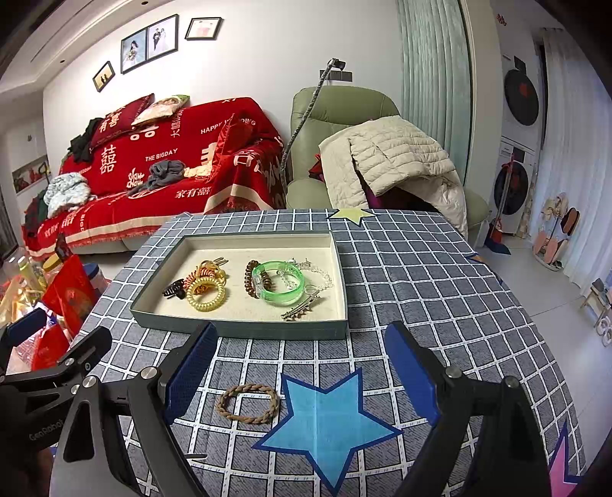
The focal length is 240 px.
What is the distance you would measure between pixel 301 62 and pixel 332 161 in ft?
4.146

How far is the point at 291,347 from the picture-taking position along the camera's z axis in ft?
0.857

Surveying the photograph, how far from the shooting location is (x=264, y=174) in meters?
1.025

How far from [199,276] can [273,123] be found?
1.679 m

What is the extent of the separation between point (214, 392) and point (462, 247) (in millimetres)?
525

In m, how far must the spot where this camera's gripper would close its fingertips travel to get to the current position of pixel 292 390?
0.129

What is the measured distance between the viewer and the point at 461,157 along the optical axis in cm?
102.8

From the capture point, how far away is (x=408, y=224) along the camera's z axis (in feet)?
1.671

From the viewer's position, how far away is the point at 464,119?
892 mm

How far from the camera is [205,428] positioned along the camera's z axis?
174 mm

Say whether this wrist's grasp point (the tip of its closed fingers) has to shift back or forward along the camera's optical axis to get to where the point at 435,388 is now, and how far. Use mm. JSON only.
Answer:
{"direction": "back", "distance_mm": 68}

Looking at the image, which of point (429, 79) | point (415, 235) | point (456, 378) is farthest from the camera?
point (429, 79)

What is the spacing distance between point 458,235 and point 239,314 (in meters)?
0.503

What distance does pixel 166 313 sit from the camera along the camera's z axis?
0.300m

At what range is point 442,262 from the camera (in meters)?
0.385

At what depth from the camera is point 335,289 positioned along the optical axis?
0.338 m

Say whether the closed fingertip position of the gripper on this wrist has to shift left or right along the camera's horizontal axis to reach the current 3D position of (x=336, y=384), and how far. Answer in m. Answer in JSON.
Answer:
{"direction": "right", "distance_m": 0.037}

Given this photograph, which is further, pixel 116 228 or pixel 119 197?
pixel 119 197

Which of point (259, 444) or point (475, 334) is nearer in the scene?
point (259, 444)

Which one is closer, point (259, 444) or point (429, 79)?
point (259, 444)

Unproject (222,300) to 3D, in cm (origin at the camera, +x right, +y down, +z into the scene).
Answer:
(-11.0, 5.6, 32.1)

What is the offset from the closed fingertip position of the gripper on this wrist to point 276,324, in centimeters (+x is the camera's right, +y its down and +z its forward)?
(-2.6, 3.2, 12.1)

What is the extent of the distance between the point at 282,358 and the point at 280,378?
0.088ft

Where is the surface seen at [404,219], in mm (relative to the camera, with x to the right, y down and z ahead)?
(260, -103, 534)

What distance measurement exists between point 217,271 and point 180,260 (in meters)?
0.103

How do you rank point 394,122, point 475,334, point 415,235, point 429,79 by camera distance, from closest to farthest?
point 475,334
point 415,235
point 394,122
point 429,79

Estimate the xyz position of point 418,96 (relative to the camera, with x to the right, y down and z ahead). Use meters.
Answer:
(0.830, -1.156, 1.186)
